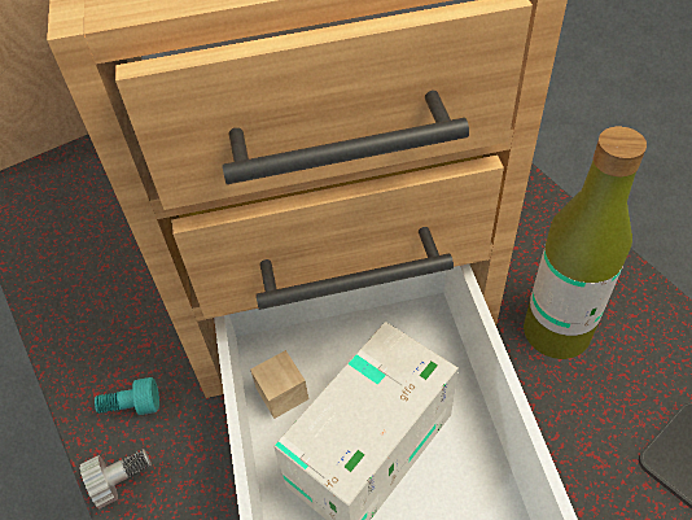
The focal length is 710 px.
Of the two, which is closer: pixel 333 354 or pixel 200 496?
pixel 200 496

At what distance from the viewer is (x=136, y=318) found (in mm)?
680

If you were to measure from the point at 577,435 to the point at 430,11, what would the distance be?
1.250 ft

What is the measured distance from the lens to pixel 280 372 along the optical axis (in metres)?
0.58

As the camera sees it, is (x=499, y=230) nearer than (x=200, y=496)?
Yes

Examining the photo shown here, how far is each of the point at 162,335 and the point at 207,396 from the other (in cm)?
8.3

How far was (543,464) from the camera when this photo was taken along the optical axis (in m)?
0.47

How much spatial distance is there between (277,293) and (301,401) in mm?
165

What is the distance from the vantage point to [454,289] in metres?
0.61

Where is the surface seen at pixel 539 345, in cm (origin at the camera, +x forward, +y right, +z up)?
(63.0, 17.1, -7.5)

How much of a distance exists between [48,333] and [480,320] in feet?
1.33

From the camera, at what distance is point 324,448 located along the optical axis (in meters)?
0.48

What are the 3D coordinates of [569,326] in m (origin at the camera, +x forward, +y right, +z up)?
(0.589, 0.184, -0.055)

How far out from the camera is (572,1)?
2.00 metres

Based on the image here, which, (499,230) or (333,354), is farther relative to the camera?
(333,354)

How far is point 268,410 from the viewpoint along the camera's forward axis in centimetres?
59.2

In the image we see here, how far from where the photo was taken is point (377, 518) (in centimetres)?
53.4

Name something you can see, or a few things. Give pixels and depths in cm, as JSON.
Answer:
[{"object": "box", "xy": [367, 428], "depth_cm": 49.3}, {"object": "bolt", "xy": [110, 476], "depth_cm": 55.8}, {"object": "bottle", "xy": [585, 250], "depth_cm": 51.9}, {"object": "cube", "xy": [280, 384], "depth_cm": 56.9}]
